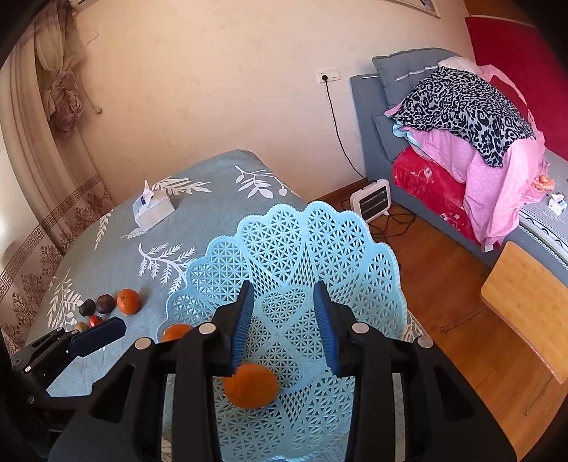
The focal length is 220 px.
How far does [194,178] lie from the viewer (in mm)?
580

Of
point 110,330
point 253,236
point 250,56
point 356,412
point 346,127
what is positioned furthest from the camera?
point 346,127

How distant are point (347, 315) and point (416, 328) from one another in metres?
0.112

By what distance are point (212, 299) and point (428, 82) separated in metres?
1.615

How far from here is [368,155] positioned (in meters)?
1.448

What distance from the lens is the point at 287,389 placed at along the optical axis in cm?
14.0

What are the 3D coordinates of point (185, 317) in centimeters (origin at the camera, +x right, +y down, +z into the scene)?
(-9.9, 8.6, 19.7)

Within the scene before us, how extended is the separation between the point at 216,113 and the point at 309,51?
713 mm

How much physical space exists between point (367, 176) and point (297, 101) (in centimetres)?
79.1

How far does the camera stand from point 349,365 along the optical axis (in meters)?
0.065

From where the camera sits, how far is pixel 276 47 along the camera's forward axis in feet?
3.102

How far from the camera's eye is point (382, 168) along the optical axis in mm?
1375

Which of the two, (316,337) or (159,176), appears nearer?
(316,337)

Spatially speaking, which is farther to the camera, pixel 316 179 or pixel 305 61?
pixel 316 179

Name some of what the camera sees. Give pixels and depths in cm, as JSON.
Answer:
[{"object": "blurry orange", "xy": [251, 385], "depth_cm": 12.4}]

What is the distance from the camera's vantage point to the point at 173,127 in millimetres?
1014

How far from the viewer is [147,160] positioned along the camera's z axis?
104.3 cm

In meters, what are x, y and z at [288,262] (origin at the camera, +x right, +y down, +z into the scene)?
(0.007, 0.030, 0.222)
